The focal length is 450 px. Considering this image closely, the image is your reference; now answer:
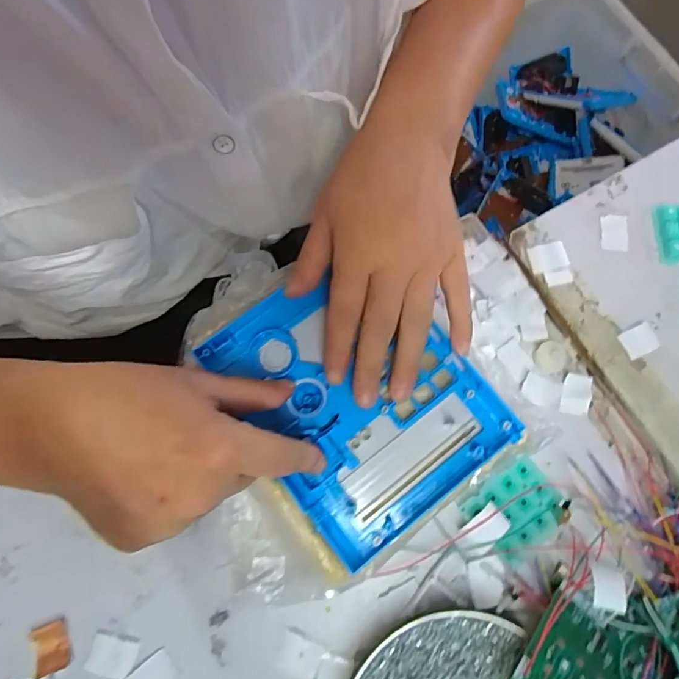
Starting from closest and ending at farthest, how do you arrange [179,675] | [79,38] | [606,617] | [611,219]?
[79,38]
[606,617]
[179,675]
[611,219]

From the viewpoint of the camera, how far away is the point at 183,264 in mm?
326

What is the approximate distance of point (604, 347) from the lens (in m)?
0.30

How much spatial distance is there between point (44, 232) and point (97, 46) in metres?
0.10

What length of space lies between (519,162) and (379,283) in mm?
725

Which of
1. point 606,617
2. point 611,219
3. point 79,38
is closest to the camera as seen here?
point 79,38

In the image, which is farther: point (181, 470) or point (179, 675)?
point (179, 675)

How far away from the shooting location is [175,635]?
28.3cm

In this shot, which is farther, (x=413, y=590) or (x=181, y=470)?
(x=413, y=590)

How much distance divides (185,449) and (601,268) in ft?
1.00

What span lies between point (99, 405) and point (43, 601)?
0.18m

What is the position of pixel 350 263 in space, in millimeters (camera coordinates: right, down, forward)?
(8, -43, 257)

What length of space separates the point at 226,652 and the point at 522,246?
0.33 meters

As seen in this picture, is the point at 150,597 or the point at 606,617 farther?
the point at 150,597

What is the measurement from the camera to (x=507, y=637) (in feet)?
0.84

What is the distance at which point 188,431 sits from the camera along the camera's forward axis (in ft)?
0.67

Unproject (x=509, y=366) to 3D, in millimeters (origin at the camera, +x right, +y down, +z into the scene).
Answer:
(124, 19, 313)

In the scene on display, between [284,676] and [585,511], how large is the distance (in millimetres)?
215

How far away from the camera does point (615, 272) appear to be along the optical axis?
1.052ft

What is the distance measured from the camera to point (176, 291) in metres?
0.34

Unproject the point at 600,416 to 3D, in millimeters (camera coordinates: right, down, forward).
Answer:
(187, 54, 303)

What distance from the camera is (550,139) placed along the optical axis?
0.87 m

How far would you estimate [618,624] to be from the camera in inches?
9.93
